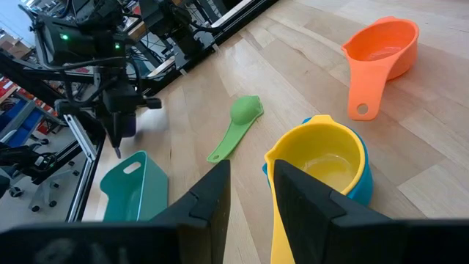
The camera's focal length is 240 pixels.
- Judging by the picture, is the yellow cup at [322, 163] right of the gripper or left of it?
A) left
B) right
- B
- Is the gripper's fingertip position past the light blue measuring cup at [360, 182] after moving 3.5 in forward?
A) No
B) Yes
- B
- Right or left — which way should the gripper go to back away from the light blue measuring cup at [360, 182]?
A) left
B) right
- A
